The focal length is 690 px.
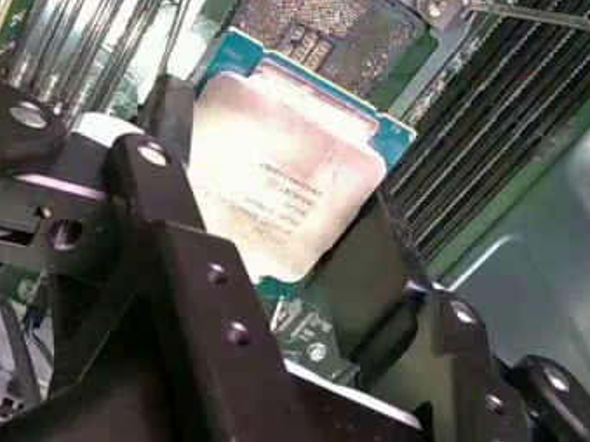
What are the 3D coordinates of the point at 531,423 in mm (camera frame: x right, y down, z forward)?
(37, 32, 113)

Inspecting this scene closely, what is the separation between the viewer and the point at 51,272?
0.104 meters

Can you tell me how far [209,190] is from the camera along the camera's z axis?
14.5cm

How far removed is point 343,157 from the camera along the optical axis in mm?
145

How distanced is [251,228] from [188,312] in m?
0.076

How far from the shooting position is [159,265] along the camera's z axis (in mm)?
83

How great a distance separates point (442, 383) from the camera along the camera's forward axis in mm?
97

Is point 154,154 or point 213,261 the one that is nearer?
point 213,261

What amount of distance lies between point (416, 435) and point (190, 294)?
0.036m

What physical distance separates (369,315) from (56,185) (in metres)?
0.065

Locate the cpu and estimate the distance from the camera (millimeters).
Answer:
[277,171], 145 millimeters

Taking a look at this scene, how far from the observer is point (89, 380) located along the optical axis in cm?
7.2

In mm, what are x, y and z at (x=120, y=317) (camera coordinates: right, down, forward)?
(-23, 13, 88)

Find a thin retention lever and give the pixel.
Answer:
[569, 18]

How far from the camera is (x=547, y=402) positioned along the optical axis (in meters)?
0.113

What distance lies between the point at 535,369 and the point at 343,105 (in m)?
0.062

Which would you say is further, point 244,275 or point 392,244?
point 392,244

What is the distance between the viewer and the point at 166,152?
0.364ft

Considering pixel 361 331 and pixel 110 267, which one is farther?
pixel 361 331
